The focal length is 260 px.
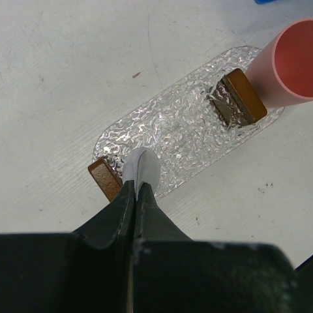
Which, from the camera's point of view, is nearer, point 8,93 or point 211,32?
point 8,93

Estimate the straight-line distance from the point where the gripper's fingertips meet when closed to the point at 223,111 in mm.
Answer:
207

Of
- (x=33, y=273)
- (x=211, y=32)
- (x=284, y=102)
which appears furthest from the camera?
(x=211, y=32)

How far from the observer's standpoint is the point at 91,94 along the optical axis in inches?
13.29

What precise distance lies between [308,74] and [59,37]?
1.019 ft

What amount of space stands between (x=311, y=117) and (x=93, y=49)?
31.6 centimetres

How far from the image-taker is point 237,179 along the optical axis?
354 mm

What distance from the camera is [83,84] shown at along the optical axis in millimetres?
337

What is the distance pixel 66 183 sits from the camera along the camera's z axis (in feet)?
1.09

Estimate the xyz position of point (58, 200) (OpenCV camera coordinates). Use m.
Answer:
(-0.129, 0.058, 0.332)

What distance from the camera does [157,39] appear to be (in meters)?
0.35

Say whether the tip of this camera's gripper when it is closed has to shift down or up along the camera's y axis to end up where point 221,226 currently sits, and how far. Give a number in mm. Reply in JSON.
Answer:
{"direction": "down", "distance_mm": 77}

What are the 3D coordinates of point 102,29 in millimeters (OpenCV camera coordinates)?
(-73, -169, 340)

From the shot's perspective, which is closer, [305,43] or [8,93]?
[305,43]

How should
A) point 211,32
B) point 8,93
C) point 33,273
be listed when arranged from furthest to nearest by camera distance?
1. point 211,32
2. point 8,93
3. point 33,273

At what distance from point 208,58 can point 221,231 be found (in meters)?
0.24

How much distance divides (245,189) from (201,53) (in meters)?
0.20

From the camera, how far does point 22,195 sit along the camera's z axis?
0.33m

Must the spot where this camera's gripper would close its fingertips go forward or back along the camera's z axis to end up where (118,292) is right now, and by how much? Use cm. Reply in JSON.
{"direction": "back", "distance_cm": 8.5}

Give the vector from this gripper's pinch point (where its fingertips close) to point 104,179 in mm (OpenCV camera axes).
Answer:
(-42, 4, 107)

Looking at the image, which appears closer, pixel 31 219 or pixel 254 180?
pixel 31 219

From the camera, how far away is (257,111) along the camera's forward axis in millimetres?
273

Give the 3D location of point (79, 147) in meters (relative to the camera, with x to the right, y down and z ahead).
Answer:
(-0.102, -0.012, 0.335)

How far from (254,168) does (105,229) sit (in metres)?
0.32

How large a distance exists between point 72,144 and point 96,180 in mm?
102

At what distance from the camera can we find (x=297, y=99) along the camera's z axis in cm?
25.2

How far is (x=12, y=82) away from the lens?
32.8 centimetres
